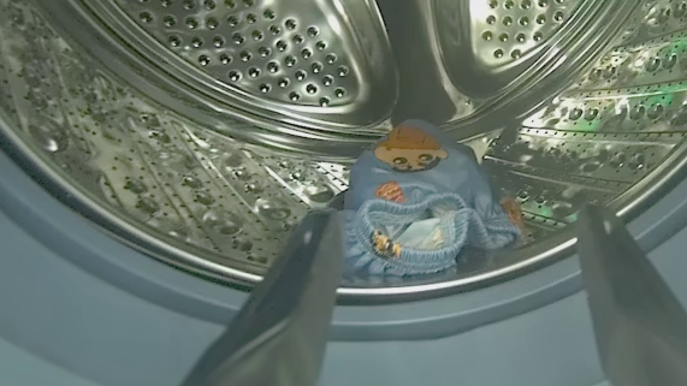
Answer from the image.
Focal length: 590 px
Need depth of the surface at (x=450, y=348) from the camera. A rough figure will do.
10 inches.
Where along the depth axis is the surface at (x=11, y=194), counting from the camera? A rough figure will do.
8 inches.
Which one is closer to the lens, the surface at (x=60, y=297) or the surface at (x=426, y=385), in this image?
The surface at (x=60, y=297).
